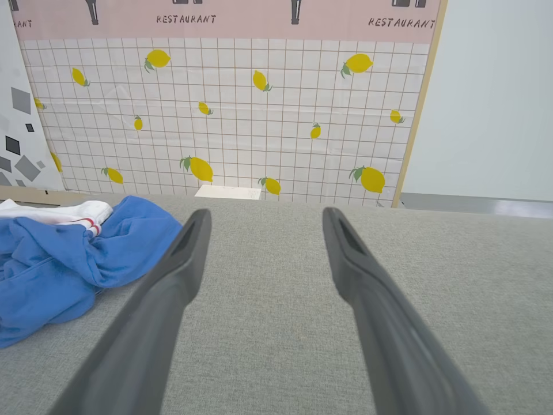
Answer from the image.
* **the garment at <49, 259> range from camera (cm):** 23.5
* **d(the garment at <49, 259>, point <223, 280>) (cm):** 16.3
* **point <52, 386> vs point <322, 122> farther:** point <322, 122>
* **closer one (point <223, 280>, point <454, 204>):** point <223, 280>
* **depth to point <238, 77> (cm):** 81.8
